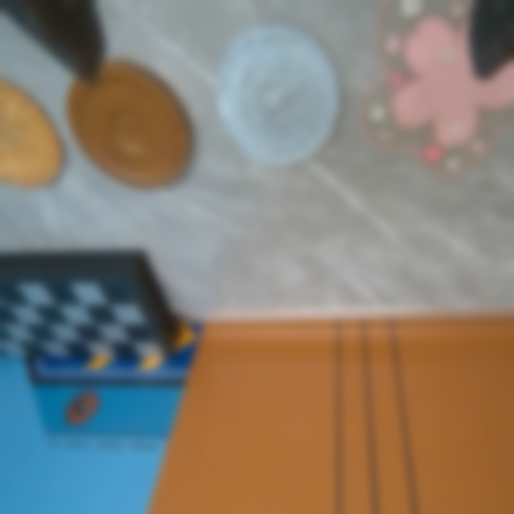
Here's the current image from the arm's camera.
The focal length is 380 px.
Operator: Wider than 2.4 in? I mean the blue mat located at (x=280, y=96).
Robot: Yes.
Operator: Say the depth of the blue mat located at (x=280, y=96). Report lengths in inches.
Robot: 12.4 in.
